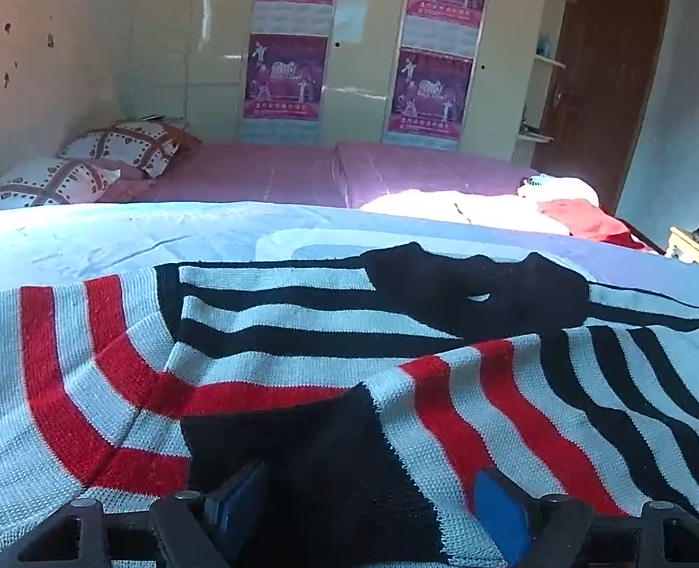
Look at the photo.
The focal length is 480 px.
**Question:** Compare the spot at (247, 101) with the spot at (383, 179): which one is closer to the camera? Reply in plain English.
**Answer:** The spot at (383, 179) is closer to the camera.

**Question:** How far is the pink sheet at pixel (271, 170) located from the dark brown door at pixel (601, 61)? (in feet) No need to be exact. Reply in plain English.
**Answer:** The distance is about 9 ft.

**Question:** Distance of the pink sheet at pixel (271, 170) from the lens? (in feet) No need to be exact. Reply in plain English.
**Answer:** Somewhere near 5 ft.

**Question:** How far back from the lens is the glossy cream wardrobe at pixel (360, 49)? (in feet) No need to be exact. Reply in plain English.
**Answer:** 7 ft.

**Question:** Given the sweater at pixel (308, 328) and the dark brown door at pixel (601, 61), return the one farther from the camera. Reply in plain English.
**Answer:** My answer is the dark brown door.

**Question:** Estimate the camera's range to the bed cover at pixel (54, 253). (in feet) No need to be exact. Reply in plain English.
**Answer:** It's 1 ft away.

